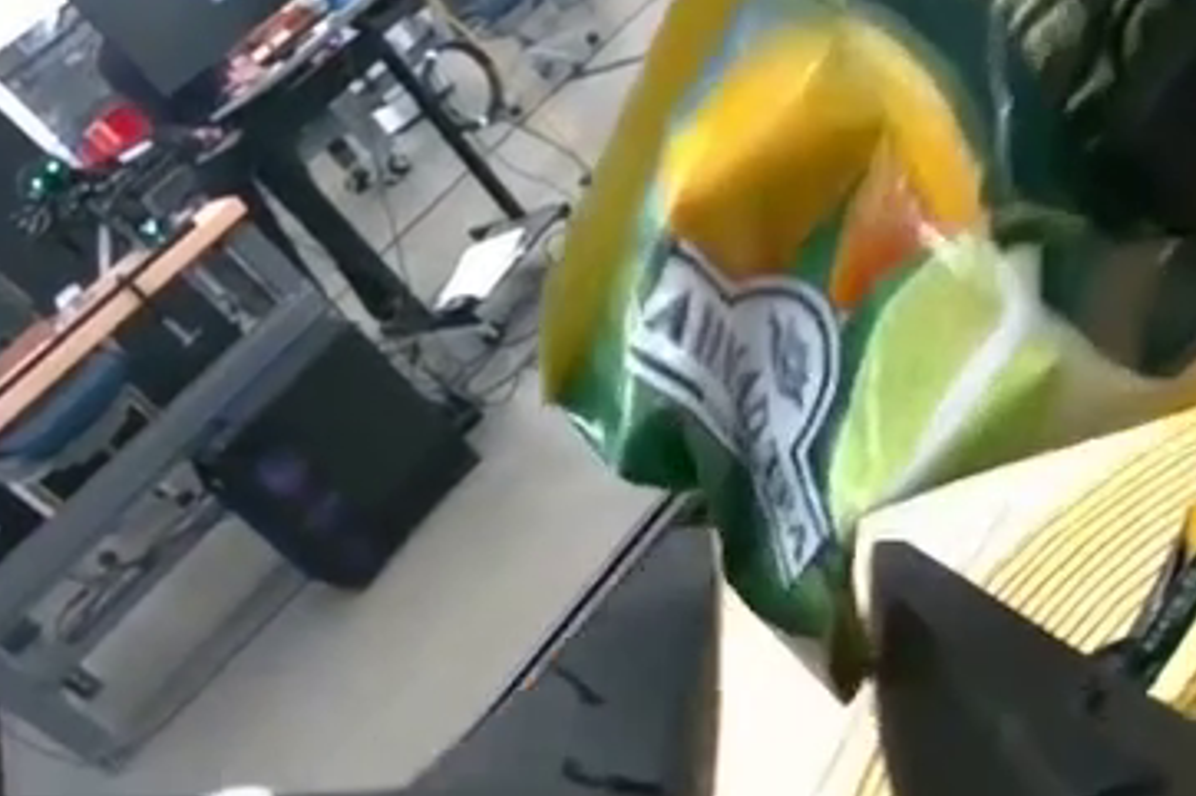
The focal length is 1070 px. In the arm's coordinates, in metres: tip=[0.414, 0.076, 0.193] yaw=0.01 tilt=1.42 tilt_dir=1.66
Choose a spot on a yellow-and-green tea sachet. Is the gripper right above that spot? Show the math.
Yellow-and-green tea sachet: at (778, 289)
Where the gripper would land: (805, 582)
Error right in the picture: about 0.013 m, ignoring height (the point only appears left of the landing spot because of the viewpoint)
Error up in the picture: about -0.004 m
Picture right, in the arm's axes = (cos(yaw), sin(yaw)) = (cos(0.01), sin(0.01)) = (1.000, 0.010)
Picture up, in the arm's axes = (-sin(yaw), cos(yaw)) = (-0.010, 1.000)
Move = error right * picture right + error up * picture up = 0.013 * (1.000, 0.010) + (-0.004) * (-0.010, 1.000) = (0.013, -0.004) m
Goal = tip + move = (0.414, 0.076) + (0.013, -0.004) = (0.427, 0.072) m
Length of the move = sqrt(0.013^2 + (-0.004)^2) = 0.014 m
Lined up (within 0.02 m)? 0.014 < 0.02, so yes
